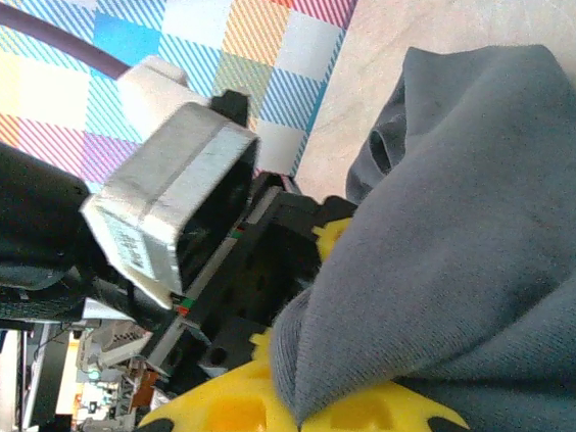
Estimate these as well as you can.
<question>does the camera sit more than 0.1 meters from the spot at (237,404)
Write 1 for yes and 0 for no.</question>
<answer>0</answer>
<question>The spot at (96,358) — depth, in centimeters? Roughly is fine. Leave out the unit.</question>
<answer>142</answer>
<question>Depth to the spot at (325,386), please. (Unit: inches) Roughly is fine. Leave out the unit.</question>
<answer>3</answer>
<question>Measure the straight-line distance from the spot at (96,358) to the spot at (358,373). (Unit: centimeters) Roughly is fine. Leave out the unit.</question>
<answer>159</answer>
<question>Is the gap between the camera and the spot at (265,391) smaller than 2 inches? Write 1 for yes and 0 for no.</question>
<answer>0</answer>
